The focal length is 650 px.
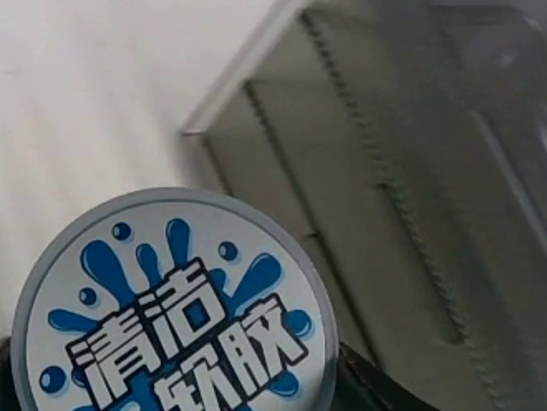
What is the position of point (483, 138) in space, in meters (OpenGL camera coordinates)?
(0.074, 0.023, -0.246)

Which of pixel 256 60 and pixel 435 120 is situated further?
pixel 256 60

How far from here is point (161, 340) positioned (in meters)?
0.123

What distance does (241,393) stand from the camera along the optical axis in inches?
4.86

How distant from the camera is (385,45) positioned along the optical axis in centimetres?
27.3

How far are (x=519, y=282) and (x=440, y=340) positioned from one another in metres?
0.047

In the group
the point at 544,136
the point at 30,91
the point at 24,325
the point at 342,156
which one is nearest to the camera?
the point at 24,325

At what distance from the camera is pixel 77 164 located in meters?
0.326

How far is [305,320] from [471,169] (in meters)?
0.141

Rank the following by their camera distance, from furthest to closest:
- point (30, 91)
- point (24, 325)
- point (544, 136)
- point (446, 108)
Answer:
point (544, 136)
point (30, 91)
point (446, 108)
point (24, 325)

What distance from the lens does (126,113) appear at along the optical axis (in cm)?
35.8

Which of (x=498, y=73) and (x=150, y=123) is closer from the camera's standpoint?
(x=150, y=123)

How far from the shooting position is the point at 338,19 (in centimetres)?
28.8

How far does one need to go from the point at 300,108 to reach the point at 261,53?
38 millimetres

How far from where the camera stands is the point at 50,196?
0.310m

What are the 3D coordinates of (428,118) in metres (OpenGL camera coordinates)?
(0.058, 0.032, -0.262)

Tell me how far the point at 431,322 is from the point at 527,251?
0.055 meters

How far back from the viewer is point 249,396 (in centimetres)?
12.4

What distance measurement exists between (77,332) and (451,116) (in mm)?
178

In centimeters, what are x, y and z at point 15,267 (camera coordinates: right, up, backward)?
(-11.7, -2.8, -28.4)

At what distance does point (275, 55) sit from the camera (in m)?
0.321

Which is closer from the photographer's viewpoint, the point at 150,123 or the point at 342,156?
the point at 342,156

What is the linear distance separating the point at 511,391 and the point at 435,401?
3.9 centimetres
